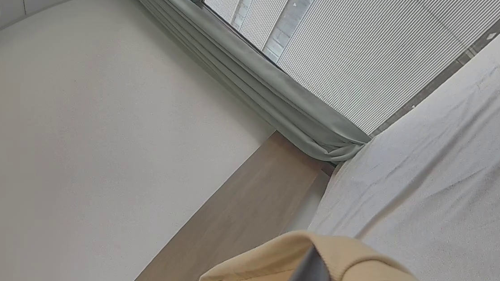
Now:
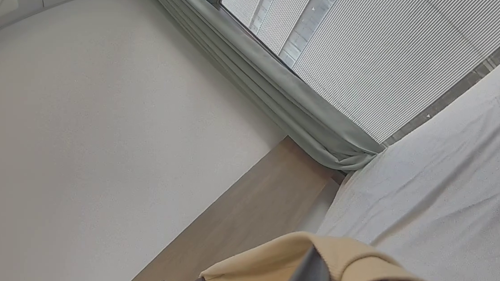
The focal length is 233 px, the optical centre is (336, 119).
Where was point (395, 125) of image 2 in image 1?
[382, 116]
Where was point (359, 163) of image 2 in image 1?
[348, 154]
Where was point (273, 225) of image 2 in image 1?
[267, 219]
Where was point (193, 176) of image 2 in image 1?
[185, 175]
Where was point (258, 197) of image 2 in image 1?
[251, 192]
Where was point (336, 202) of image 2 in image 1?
[328, 193]
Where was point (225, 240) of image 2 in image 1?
[222, 236]
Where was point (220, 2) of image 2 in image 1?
[203, 1]
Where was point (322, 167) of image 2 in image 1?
[312, 159]
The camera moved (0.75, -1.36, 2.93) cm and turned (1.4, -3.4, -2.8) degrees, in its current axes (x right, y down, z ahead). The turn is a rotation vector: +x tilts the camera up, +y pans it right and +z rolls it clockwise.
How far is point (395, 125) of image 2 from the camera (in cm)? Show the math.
In image 1: (382, 116)
Lens distortion: small
Without the rotation = (382, 116) rotated by (-1.4, 3.4, 2.8) degrees = (397, 124)
Shift in x = 397 − 395 = 2 px, too small to triangulate
Depth by eye ≈ 137.3 cm
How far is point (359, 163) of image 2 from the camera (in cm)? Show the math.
In image 1: (348, 154)
Lens distortion: small
Without the rotation = (348, 154) rotated by (-1.4, 3.4, 2.8) degrees = (360, 161)
Shift in y = 161 − 163 = -2 px, too small to triangulate
Depth by eye ≈ 138.5 cm
